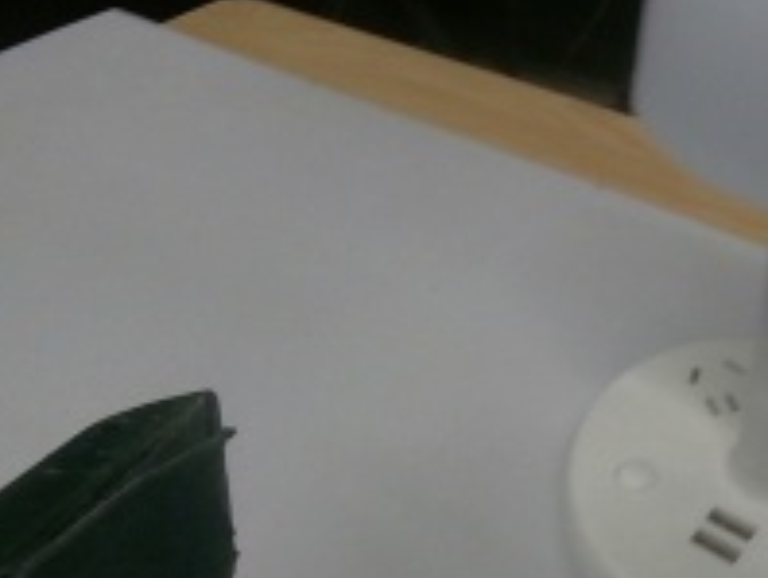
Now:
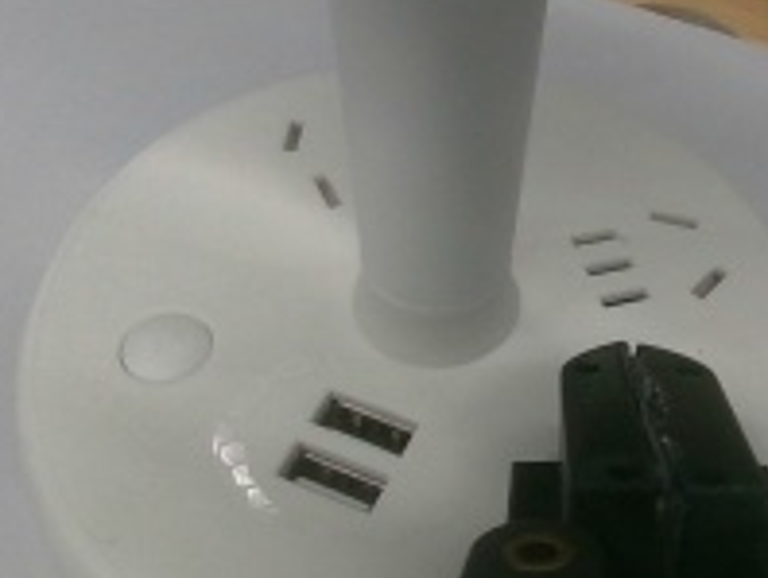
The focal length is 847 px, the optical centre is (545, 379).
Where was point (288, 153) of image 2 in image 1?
[692, 384]
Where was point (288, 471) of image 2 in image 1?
[692, 539]
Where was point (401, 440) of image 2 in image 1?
[748, 534]
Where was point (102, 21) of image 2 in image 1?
[567, 286]
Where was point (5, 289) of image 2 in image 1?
[525, 433]
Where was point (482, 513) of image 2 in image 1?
out of view
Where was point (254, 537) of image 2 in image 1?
[678, 567]
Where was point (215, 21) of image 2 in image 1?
[629, 290]
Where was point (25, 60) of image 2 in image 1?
[528, 306]
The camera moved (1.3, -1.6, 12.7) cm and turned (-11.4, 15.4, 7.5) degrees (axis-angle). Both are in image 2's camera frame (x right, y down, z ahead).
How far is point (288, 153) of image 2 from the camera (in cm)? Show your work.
In image 1: (692, 384)
Lens distortion: small
Without the rotation = (692, 384) rotated by (11.4, -15.4, -7.5) degrees = (451, 209)
Disparity in x = 451 - 288 = 163 px
Pixels from centre = 451 - 545 = -94 px
Depth = (focal length * move right - pixels from centre * move ahead) / disparity = (847 * 1.3 - (-94) * 12.7) / 163 = (1101.1 - (-1193.8)) / 163 = 2294.9 / 163 = 14.1 cm
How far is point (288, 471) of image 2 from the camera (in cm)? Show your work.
In image 1: (692, 539)
Lens distortion: small
Without the rotation = (692, 539) rotated by (11.4, -15.4, -7.5) degrees = (470, 362)
Disparity in x = 470 - 288 = 182 px
Pixels from centre = 470 - 545 = -75 px
Depth = (focal length * move right - pixels from centre * move ahead) / disparity = (847 * 1.3 - (-75) * 12.7) / 182 = (1101.1 - (-952.5)) / 182 = 2053.6 / 182 = 11.3 cm
